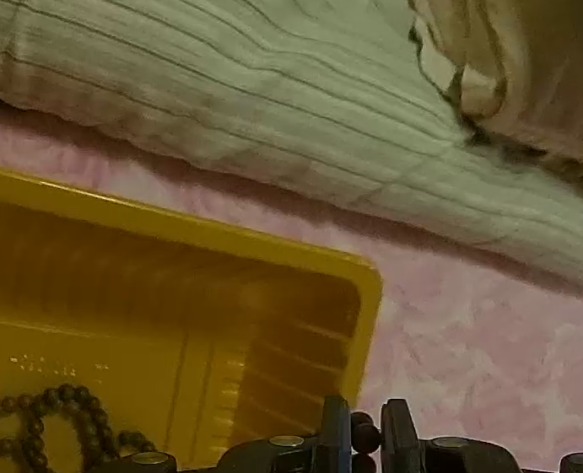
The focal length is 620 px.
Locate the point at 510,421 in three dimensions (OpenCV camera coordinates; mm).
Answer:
(191, 163, 514)

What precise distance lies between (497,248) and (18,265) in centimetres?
44.1

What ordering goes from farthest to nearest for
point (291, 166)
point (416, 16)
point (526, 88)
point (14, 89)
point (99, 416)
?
point (416, 16), point (526, 88), point (291, 166), point (14, 89), point (99, 416)

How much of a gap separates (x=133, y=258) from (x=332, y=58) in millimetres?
229

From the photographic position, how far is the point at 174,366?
0.274m

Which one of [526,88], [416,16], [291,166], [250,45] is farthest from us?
[416,16]

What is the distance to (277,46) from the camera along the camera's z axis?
1.270ft

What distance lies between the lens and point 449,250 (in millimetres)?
567

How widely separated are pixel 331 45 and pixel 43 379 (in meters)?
0.289

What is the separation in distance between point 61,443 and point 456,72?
41.6 cm

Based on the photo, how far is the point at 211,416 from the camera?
285 mm

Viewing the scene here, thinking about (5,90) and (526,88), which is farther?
(526,88)

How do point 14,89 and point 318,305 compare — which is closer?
point 318,305

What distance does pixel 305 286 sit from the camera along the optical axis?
26.7 cm

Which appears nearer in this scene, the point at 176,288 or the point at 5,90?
the point at 176,288

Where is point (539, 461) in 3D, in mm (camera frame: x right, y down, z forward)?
(223, 205, 516)

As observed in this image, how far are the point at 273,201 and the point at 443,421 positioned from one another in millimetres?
211

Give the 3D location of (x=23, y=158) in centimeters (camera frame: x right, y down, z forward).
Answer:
(-15.6, -4.6, 34.1)

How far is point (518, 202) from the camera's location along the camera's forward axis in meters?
0.536

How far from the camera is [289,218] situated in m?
0.452

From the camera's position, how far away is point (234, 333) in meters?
0.285

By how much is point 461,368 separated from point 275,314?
275 millimetres

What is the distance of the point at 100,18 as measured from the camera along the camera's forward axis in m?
0.312
